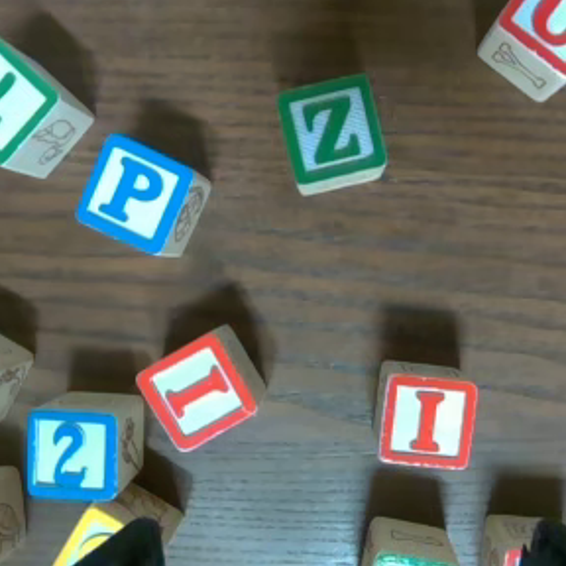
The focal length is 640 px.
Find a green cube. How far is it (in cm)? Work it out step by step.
Position in the image: (337, 146)
Endpoints: (321, 83), (345, 186)
Size in the image = sqrt((345 - 321)^2 + (186 - 83)^2) = 106 px
Real size: about 3.2 cm
Depth = focal length * real size / size in the image = 640 * 3.2 / 106 = 19.3 cm
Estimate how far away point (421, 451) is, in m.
0.211
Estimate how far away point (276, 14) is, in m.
0.224
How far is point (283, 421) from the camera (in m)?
0.240
